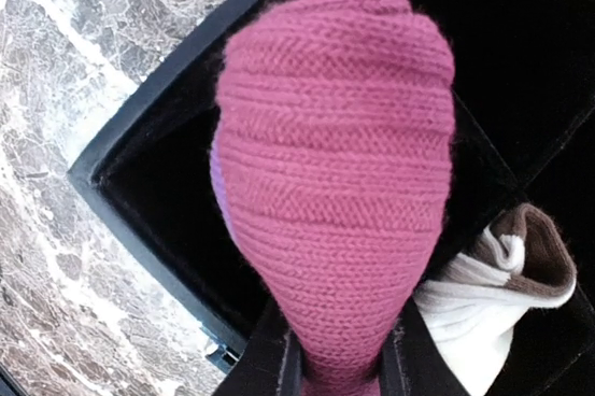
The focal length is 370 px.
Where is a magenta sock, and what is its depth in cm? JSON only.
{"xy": [330, 161], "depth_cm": 5.2}
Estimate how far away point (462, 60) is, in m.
0.150
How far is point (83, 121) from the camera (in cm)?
14.4
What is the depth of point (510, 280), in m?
0.095
